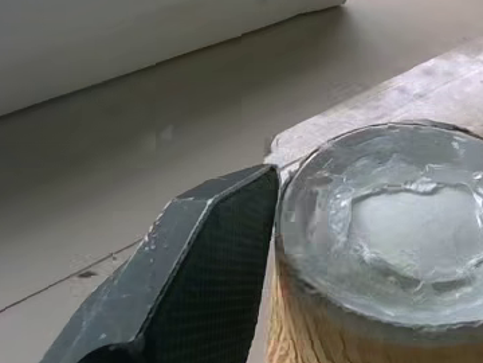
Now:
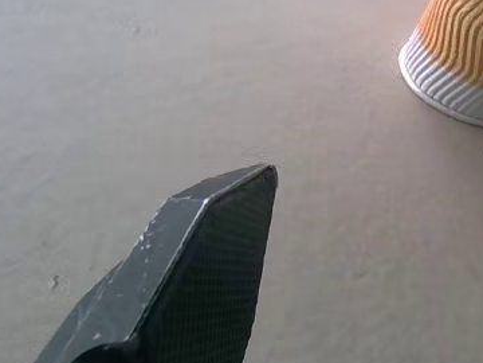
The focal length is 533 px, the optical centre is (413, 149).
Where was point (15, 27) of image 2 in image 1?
out of view
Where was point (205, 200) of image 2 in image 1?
on the gripper
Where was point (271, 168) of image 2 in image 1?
on the gripper
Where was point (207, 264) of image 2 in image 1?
on the gripper
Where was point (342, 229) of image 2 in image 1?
out of view
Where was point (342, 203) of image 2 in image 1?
out of view
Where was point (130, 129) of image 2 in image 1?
out of view
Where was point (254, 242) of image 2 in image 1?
on the gripper
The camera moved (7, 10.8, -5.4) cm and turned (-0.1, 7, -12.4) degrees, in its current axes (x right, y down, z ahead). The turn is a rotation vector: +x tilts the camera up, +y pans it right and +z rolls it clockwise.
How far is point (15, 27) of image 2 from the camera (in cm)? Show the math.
In image 1: out of view, so can't triangulate
Depth: about 20.1 cm
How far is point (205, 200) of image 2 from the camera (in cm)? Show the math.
In image 1: it moves with the camera, so can't triangulate
Depth: about 7.6 cm
